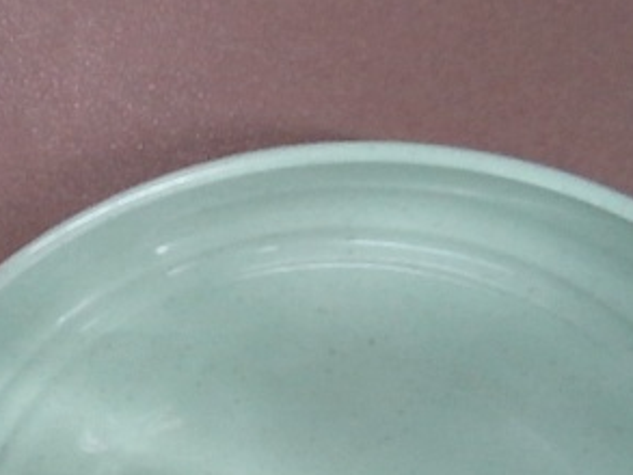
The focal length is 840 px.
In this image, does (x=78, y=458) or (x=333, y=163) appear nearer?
(x=333, y=163)

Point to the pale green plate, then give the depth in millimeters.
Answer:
[523,346], 163 millimeters

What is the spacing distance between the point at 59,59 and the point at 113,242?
1.71 inches

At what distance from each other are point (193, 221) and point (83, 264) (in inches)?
0.81

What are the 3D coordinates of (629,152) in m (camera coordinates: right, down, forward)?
(0.057, -0.015, 0.169)

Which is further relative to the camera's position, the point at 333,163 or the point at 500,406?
the point at 500,406

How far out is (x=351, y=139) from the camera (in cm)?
16.6

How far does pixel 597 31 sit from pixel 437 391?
0.238 ft

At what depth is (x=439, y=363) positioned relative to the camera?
163 mm

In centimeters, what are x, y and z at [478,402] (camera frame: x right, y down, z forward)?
(3.1, 3.2, 16.4)

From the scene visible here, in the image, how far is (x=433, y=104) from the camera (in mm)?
166

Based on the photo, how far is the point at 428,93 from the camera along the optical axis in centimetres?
16.6

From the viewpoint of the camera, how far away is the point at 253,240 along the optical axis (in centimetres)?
15.3

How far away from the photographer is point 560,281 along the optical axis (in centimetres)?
15.8

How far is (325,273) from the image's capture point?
0.521 ft

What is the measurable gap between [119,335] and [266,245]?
0.033 metres

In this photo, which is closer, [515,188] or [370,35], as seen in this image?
[515,188]

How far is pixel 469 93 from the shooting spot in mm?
167
